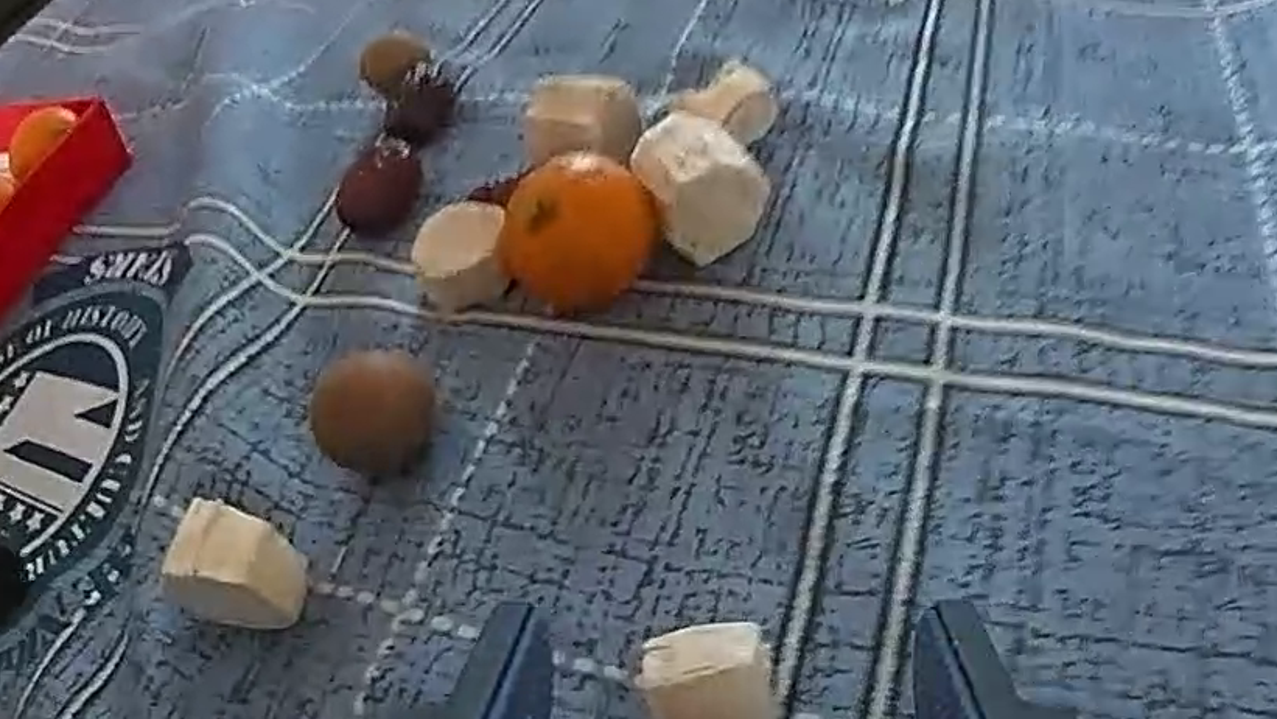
How far does the camera sit from the red tray seen at (34, 231)? -> 261 millimetres
Please estimate how far the pale chunk seen at (235, 567) lies from the big orange seen at (580, 231). -> 93 millimetres
What's the as-the-crow-flies distance from the blue checked cloth seen at (1206, 296) to the red tray seen at (34, 231)? -> 346 millimetres
Quick check: width of the big orange seen at (580, 231)? -> 33 millimetres
Quick one: depth of the big orange seen at (580, 231)? -> 189 millimetres
